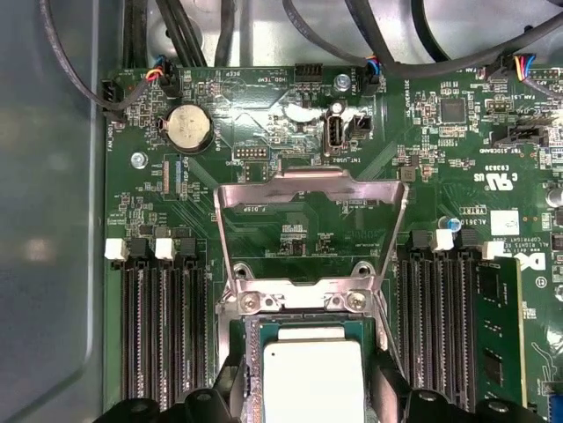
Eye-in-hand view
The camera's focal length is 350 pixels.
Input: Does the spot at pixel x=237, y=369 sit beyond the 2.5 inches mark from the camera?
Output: Yes.
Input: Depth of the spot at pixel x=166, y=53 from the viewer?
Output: 7.0 inches.
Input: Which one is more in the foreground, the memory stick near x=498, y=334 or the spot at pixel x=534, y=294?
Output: The memory stick near x=498, y=334.
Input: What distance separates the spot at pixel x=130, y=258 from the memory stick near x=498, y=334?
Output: 6.0 inches.
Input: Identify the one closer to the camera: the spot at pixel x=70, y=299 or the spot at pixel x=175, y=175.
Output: The spot at pixel x=70, y=299.
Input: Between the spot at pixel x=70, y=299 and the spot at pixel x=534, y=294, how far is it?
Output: 7.9 inches.
